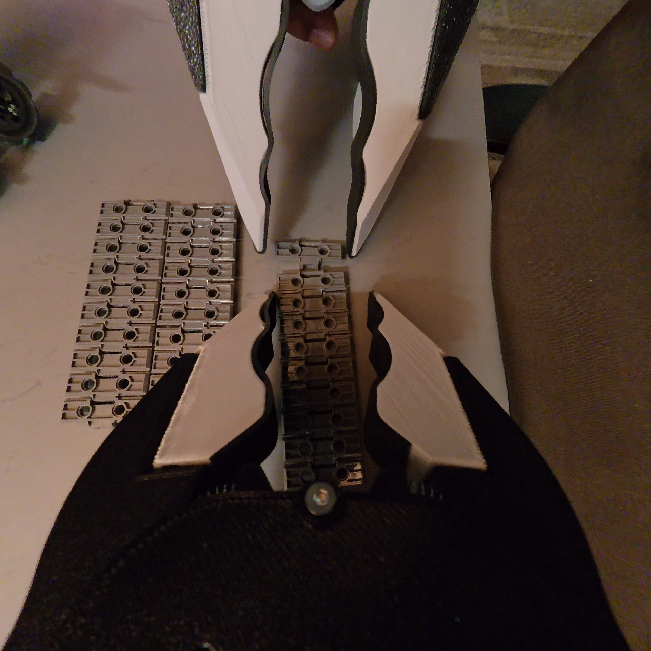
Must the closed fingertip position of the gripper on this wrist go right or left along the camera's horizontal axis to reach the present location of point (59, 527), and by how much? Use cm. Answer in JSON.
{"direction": "left", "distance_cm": 5.0}

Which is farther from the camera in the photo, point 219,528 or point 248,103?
point 248,103

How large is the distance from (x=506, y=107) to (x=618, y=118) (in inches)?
8.47

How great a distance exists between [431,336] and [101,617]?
0.15 meters

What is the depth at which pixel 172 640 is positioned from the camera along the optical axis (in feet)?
0.12

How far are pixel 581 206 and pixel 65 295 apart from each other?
27.7 centimetres

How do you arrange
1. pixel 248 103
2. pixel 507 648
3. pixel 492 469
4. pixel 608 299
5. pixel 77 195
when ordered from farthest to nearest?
pixel 77 195, pixel 608 299, pixel 248 103, pixel 492 469, pixel 507 648

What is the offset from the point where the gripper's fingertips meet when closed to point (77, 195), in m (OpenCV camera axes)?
(-0.148, -0.063, 0.010)

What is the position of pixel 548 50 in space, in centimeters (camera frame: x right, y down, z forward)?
(100.8, -124.0, 123.3)

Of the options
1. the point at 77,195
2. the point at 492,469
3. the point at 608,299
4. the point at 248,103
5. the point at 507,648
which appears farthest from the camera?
the point at 77,195

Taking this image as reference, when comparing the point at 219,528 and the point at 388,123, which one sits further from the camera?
the point at 388,123

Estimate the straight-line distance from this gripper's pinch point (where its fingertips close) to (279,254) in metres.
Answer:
0.04

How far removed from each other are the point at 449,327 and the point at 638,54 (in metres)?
0.16

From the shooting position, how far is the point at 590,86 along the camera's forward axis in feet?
0.49

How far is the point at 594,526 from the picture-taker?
11.9cm

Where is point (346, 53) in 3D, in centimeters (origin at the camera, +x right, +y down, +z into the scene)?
(1.5, -19.6, 19.6)

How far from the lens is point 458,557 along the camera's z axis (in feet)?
0.15

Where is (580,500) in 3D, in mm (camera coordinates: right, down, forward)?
(114, 79, 123)

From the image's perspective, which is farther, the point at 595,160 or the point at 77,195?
the point at 77,195

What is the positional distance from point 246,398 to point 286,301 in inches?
3.09

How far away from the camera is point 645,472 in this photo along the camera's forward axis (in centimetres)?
11.4

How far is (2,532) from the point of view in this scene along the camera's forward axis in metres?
0.12

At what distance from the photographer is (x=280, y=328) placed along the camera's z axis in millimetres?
144

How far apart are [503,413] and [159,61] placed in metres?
0.28

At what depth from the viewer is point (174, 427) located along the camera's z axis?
0.07 metres

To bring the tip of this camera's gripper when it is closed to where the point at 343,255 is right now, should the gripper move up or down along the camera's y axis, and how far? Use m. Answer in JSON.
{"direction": "up", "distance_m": 0.027}

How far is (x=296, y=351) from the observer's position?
14.0cm
